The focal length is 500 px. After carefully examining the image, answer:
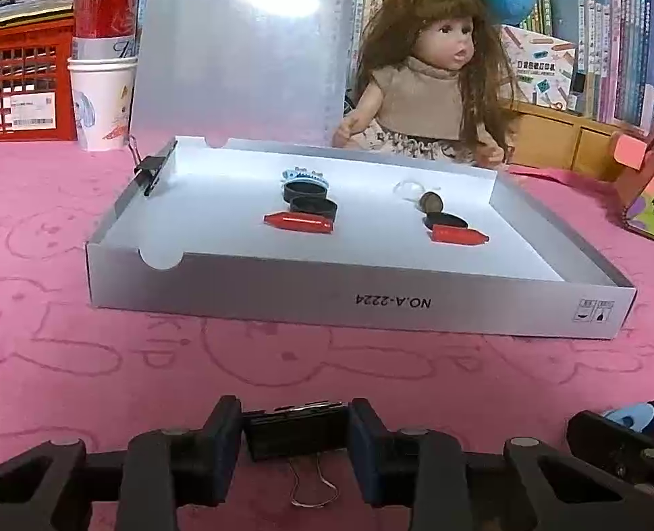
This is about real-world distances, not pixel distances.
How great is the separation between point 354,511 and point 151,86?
471 millimetres

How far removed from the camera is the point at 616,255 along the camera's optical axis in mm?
412

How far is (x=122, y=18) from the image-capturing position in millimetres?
429

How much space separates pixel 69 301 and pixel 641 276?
1.408 feet

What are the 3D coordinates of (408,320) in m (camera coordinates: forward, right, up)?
(0.249, 0.041, -0.027)

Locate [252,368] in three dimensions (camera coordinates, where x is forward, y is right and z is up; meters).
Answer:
(0.213, -0.032, -0.044)

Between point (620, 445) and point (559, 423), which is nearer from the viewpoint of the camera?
point (620, 445)

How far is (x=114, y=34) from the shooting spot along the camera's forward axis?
0.432 metres

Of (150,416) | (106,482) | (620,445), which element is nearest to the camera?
(106,482)

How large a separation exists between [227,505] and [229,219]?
227 mm

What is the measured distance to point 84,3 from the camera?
40.6 centimetres

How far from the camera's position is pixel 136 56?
477mm

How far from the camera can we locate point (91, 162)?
44.7 cm

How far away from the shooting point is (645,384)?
239 mm

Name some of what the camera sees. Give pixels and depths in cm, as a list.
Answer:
- paper cup (104, 65): 44.3 cm
- upright translucent clipboard (239, 30): 49.4 cm
- doll (428, 86): 51.2 cm
- black binder clip (292, 432): 15.8 cm
- open white shallow box (366, 301): 24.2 cm

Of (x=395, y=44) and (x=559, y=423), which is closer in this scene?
(x=559, y=423)

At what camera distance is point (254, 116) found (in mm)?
507

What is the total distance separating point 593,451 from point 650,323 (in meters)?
0.196
